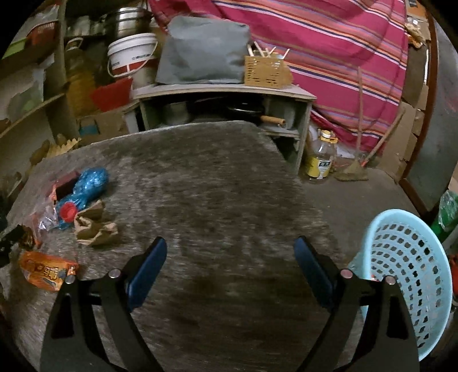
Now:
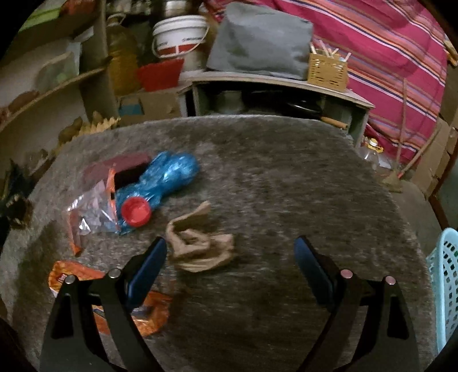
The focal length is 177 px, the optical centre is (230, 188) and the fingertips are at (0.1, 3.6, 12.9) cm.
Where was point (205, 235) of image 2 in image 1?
[91, 220]
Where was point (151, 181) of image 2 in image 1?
[78, 191]
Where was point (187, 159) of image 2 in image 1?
[98, 172]
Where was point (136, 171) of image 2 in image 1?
[70, 185]
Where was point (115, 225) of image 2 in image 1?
[58, 223]
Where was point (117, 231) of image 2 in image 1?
[60, 227]
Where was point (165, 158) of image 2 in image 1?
[86, 173]
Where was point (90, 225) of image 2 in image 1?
[45, 225]
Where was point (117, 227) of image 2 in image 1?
[59, 224]
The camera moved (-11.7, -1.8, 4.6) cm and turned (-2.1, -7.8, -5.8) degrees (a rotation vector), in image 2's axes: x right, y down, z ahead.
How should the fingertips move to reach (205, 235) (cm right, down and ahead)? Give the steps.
In image 1: (91, 220)
Lens distortion: too large to triangulate
Depth ~ 12.1 cm
Right of the camera ~ -1.7 cm
Down from the camera ~ 3.4 cm
From the fingertips = (right, down, depth) - fingertips = (-1.7, 3.4, 12.1) - (0.1, 3.6, 12.9) = (-1.8, -0.2, -0.8) cm
Would the fingertips close on that exact spot? yes
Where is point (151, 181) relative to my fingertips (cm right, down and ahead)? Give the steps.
In image 1: (78, 191)
Lens distortion: too large to triangulate
Depth ~ 18.0 cm
Right of the camera ~ -8.6 cm
Down from the camera ~ -0.7 cm
From the fingertips = (right, down, depth) - fingertips = (-8.6, -0.7, 18.0) - (0.1, 3.6, 12.9) = (-8.7, -4.3, 5.1) cm
Would the fingertips close on that exact spot? no
